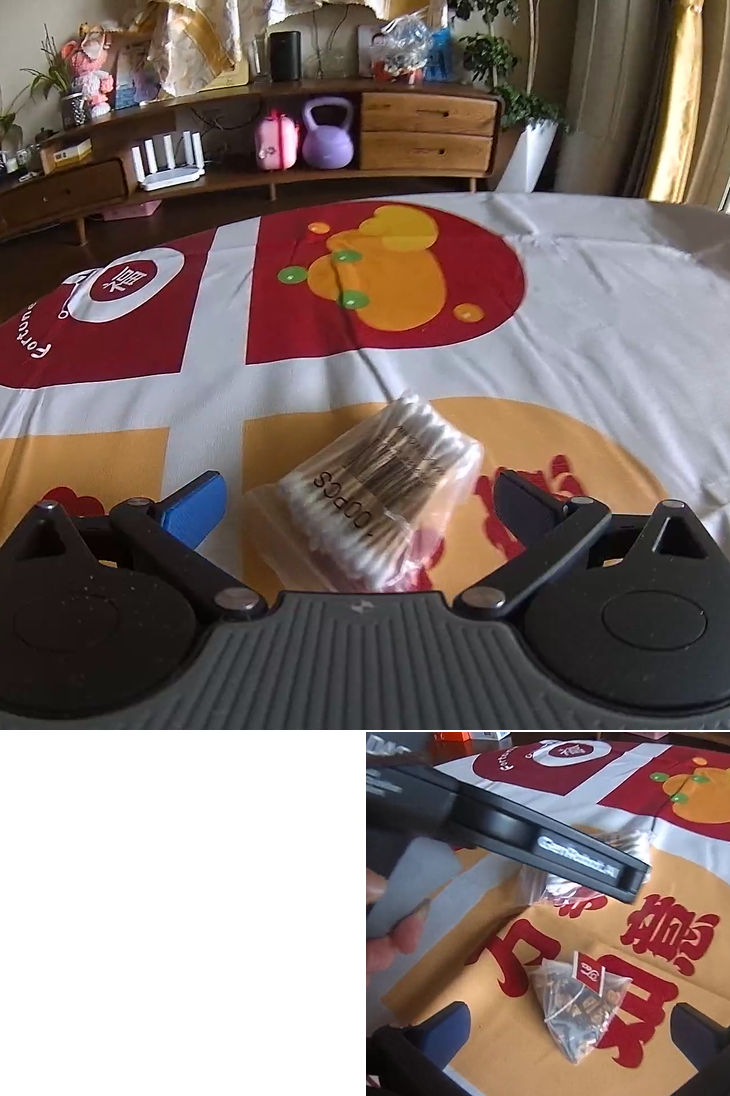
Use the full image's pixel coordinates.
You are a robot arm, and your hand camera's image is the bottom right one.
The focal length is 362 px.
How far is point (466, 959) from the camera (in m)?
0.226
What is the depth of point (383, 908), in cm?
15.0
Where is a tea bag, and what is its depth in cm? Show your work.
Pixel: (580, 1004)
Edge pixels: (532, 985), (609, 1025)
Apparent size = √((609 − 532)² + (1025 − 985)²) = 87 px
Real size ≈ 4.9 cm
Distance = focal length × real size ÷ apparent size = 362 × 4.9 ÷ 87 = 20.4 cm
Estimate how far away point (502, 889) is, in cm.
27.4
